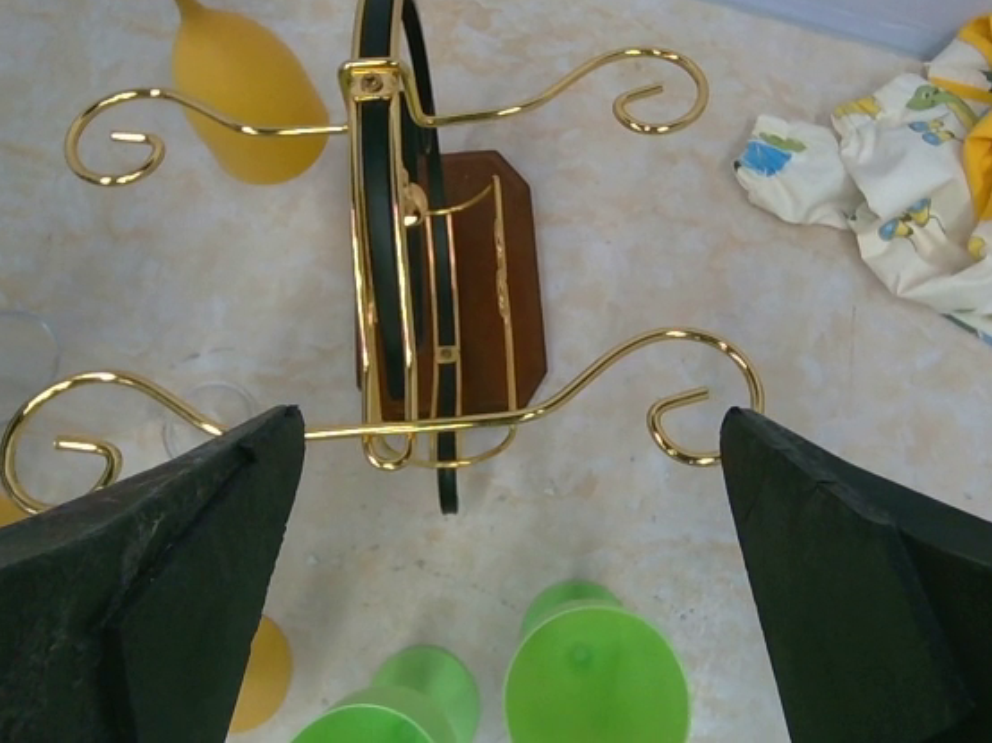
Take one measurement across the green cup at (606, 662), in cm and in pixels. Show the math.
Real size ≈ 7.5 cm
Edges: (513, 662), (677, 662)
Apparent size = 677 - 513 = 164 px
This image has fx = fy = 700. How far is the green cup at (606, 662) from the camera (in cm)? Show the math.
Depth = focal length * real size / apparent size = 700 * 7.5 / 164 = 32.0 cm
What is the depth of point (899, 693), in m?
0.08
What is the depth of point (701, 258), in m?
0.54
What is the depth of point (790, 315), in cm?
52.8
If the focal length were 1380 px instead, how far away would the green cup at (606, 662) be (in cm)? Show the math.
Depth = focal length * real size / apparent size = 1380 * 7.5 / 164 = 63.1 cm
